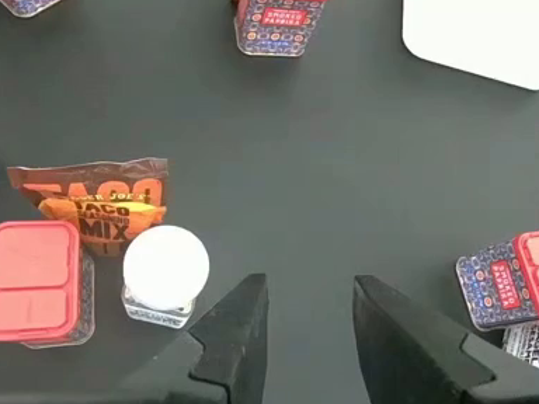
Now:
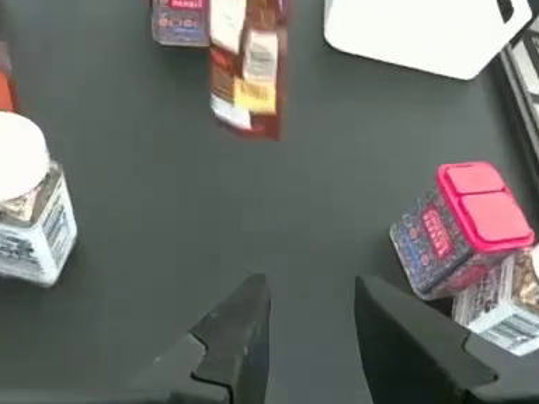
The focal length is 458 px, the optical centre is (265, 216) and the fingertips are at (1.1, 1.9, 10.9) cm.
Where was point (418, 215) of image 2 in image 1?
[488, 263]
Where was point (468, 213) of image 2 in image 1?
out of view
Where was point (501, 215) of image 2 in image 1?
out of view
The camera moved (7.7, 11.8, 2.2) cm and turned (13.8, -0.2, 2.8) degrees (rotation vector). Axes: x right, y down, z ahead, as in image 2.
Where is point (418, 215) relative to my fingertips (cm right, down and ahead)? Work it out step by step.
Same point in image 1: (488, 263)
Lens distortion: small
With the camera's turn undone = (488, 263) rotated by (-13.8, 0.2, -2.8) degrees = (507, 368)
Parallax in y = 368 - 215 = 153 px
Pixels from centre = 368 - 216 = 152 px
Depth = (focal length · move down - pixels from centre · move ahead) / parallax = (458 · 11.8 - 152 · 2.2) / 153 = (5404.4 - 334.4) / 153 = 5070 / 153 = 33.1 cm
Right of the camera = (x - centre x) · depth / focal length = (418 - 265) · 33.1 / 458 = 11.1 cm
Down from the camera = (y - centre y) · depth / focal length = (215 - 216) · 33.1 / 458 = -0.1 cm
From the fingertips = (right, down, depth) - fingertips = (11.1, -0.1, 33.1) - (1.1, 1.9, 10.9) = (10.0, -2.0, 22.2) cm
Between the fingers? no
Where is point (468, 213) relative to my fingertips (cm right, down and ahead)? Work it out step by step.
Same point in image 1: out of view, so can't triangulate
Depth ≈ 28.0 cm
Right of the camera = (x - centre x) · depth / focal length = (468 - 265) · 28.0 / 458 = 12.4 cm
Down from the camera = (y - centre y) · depth / focal length = (213 - 216) · 28.0 / 458 = -0.2 cm
From the fingertips = (right, down, depth) - fingertips = (12.4, -0.2, 28.0) - (1.1, 1.9, 10.9) = (11.3, -2.1, 17.1) cm
Between the fingers? no
